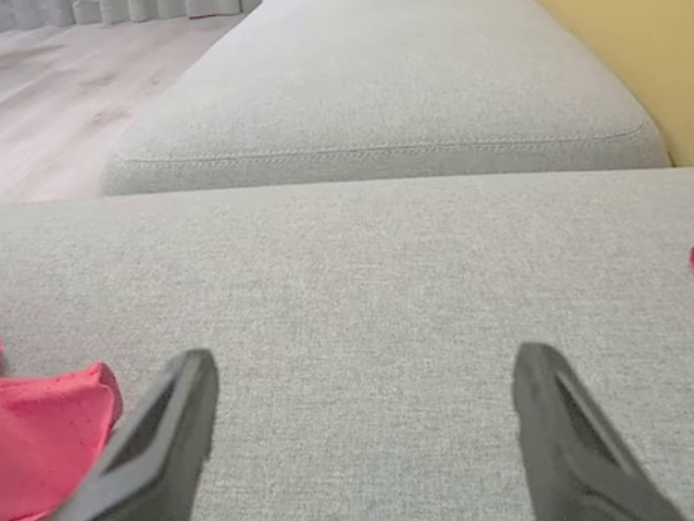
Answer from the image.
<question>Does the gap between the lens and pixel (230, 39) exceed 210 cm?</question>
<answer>no</answer>
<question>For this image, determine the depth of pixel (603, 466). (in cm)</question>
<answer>8.3</answer>
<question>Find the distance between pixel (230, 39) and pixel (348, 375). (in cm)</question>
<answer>97.5</answer>
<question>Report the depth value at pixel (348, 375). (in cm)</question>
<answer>28.2</answer>
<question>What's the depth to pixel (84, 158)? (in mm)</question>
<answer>1837</answer>
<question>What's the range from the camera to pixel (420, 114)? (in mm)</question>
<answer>725</answer>
